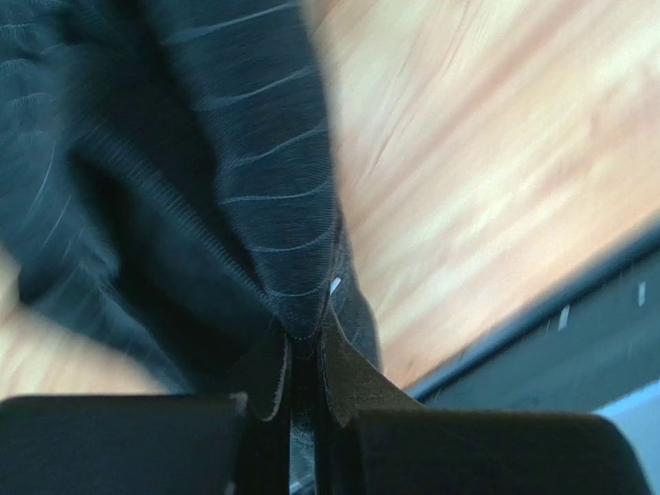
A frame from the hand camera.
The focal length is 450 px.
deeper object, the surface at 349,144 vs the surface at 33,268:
The surface at 33,268.
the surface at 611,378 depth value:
33.3 centimeters.
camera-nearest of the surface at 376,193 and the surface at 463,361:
The surface at 376,193.
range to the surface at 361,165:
21.3 centimeters.
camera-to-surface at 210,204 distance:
19.6 centimeters.
